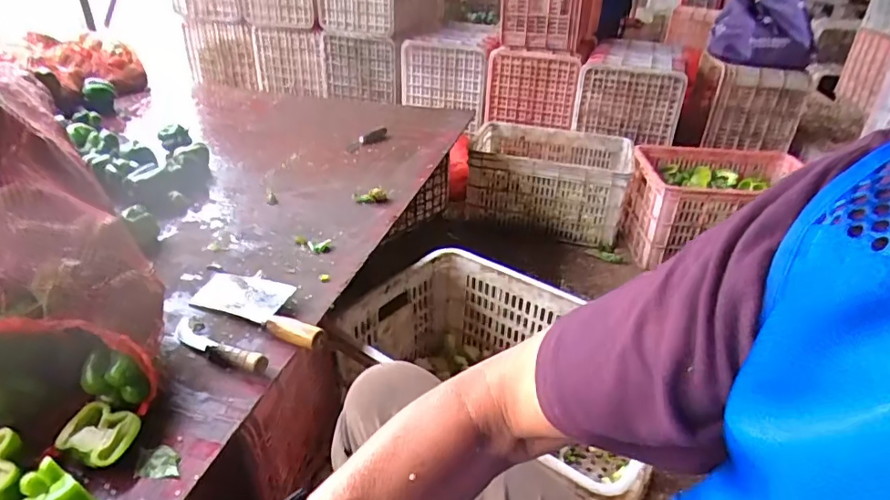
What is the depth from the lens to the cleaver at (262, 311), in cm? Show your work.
Edge pixels: (201, 287), (322, 334)
Physical size across the view ≈ 19.6 cm
Size in the image = sqrt((322 - 201)^2 + (334 - 287)^2) = 130 px
Focal length ≈ 530 px
Distance from the camera = focal length * physical size / size in the image = 530 * 19.6 / 130 = 79.9 cm
